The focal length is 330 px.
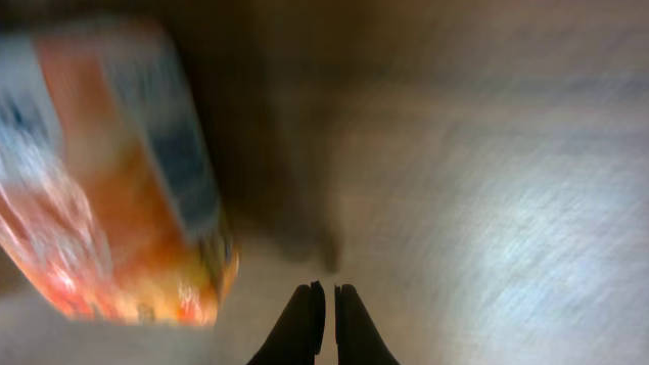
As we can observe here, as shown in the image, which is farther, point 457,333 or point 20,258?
point 457,333

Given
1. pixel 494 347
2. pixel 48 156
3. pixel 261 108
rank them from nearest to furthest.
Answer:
pixel 48 156
pixel 261 108
pixel 494 347

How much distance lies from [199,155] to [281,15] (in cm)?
3.6

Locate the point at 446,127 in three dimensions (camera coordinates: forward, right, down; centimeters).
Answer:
(7.6, 2.8, -1.3)

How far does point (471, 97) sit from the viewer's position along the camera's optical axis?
71 millimetres

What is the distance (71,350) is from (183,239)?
0.154 m

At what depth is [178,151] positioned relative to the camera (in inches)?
2.73

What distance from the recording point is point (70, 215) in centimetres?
6.6

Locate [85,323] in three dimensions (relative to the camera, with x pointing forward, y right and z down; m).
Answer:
(0.149, -0.110, 0.065)

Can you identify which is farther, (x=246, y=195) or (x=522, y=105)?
(x=246, y=195)

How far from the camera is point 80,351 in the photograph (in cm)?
16.5

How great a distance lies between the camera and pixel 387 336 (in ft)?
0.378

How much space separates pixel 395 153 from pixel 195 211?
0.049m

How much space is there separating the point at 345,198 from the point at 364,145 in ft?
0.054

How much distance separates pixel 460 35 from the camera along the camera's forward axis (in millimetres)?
66

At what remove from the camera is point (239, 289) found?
0.117m

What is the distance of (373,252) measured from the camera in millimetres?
98

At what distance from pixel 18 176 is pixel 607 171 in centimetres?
12.3

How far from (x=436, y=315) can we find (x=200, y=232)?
3.04 inches

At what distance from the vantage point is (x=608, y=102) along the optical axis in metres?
0.067

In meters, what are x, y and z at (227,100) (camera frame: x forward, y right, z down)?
(0.082, -0.024, -0.020)

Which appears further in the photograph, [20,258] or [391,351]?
[391,351]

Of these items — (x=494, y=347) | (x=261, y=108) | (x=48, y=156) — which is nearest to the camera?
(x=48, y=156)
